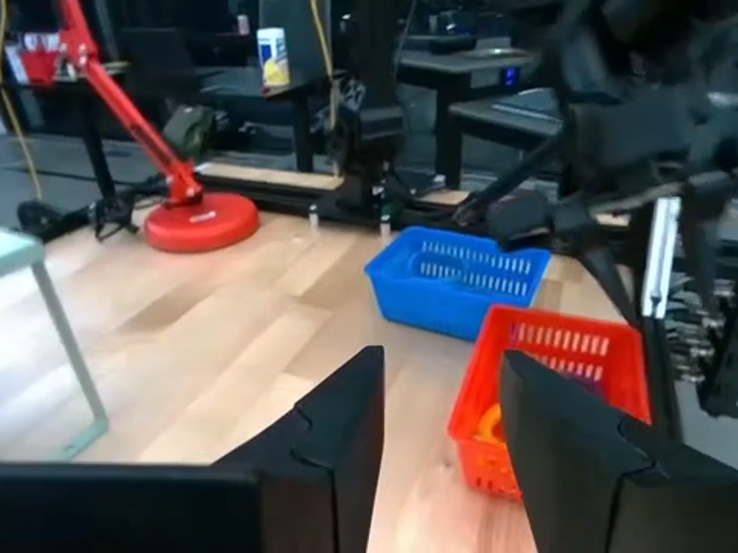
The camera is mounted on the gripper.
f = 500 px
1. The surface at x=166, y=157 or the surface at x=489, y=65, farther from camera?
the surface at x=489, y=65
2. Could you estimate how far the surface at x=220, y=480 is from the camera?
Looks like 1.4 inches.
3. distance from camera to the surface at x=272, y=225?
The depth is 27.8 inches.
4. Work out how far the surface at x=8, y=283 is from the camera's viewpoint.
The camera is 22.8 inches from the surface at x=8, y=283.
